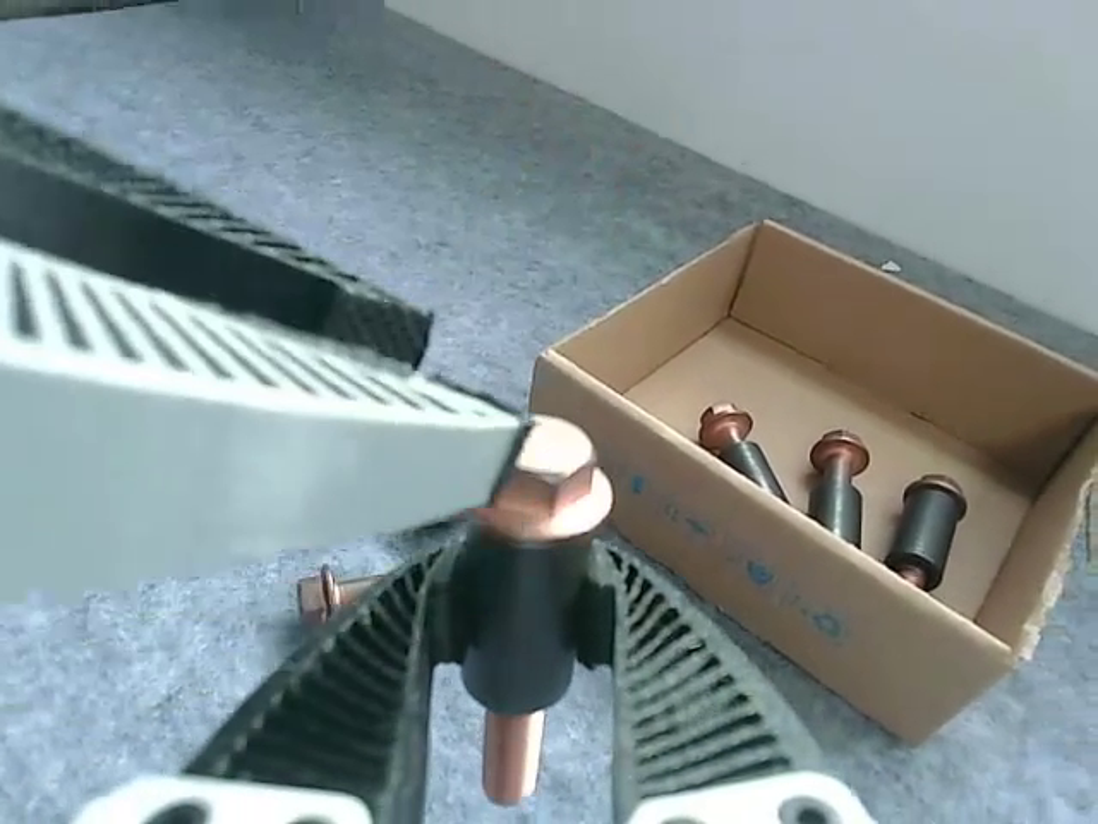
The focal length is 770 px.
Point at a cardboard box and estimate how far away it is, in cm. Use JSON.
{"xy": [779, 327], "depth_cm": 35.2}
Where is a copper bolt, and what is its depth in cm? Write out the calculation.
Location: (726, 424)
Edges: (725, 404), (725, 447)
Size in pixels = 447 - 404 = 43 px
Real size: about 1.6 cm
Distance = focal length * real size / size in pixels = 770 * 1.6 / 43 = 28.7 cm
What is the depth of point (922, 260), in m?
0.444
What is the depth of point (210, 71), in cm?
51.0
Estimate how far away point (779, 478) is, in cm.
29.1
